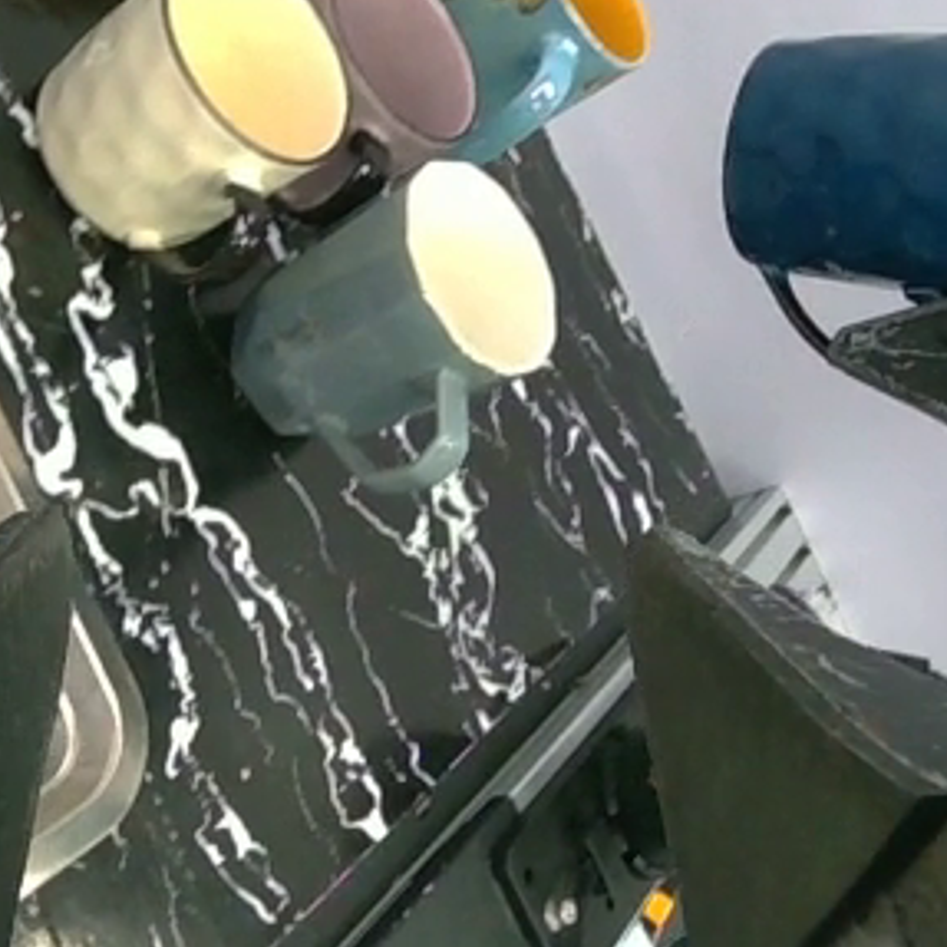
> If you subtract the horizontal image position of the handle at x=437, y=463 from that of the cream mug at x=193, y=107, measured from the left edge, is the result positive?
No.
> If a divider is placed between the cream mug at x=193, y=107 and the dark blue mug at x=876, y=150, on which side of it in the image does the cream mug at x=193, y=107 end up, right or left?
Left.
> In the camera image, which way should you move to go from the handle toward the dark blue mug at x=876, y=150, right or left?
Right.
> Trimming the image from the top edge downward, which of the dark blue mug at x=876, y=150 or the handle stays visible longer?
The handle.
